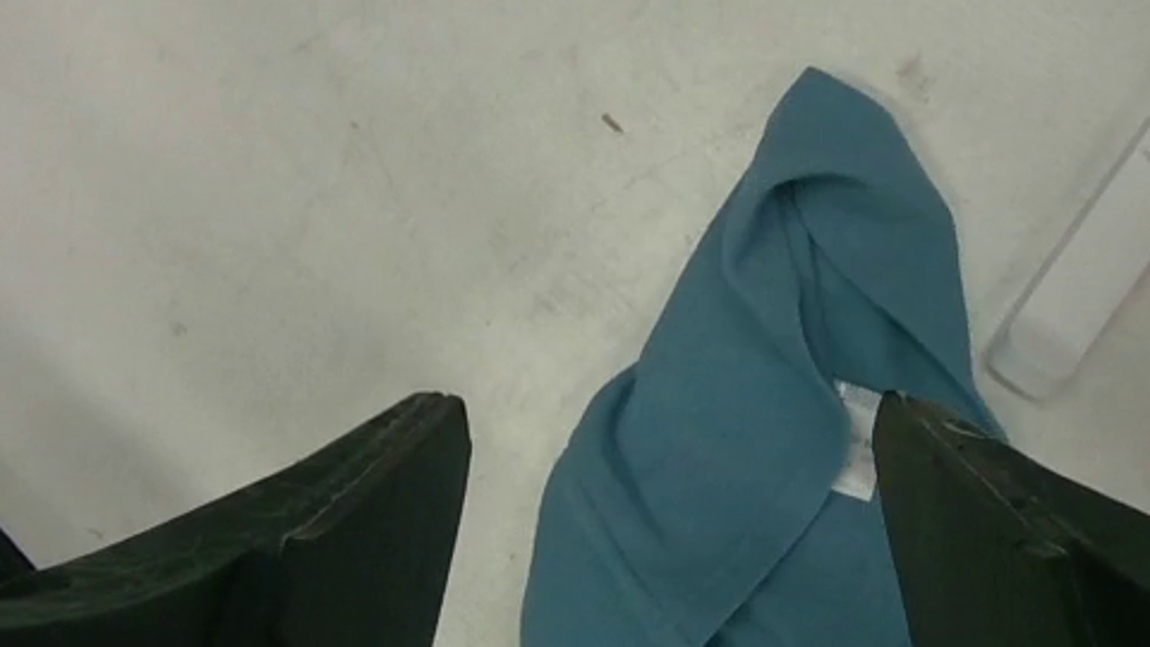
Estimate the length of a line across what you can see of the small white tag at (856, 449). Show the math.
True span ≈ 4.1 cm
Edge pixels: (854, 497), (859, 389)
Span in the image = sqrt((859 - 854)^2 + (497 - 389)^2) = 108 px
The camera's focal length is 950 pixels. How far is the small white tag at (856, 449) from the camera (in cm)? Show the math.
Depth = focal length * true span / span in the image = 950 * 4.1 / 108 = 36.1 cm
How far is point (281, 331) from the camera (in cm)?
43.9
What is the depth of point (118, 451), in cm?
45.2
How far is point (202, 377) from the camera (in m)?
0.45
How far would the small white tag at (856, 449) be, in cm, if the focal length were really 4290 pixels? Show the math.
Depth = focal length * true span / span in the image = 4290 * 4.1 / 108 = 162.9 cm
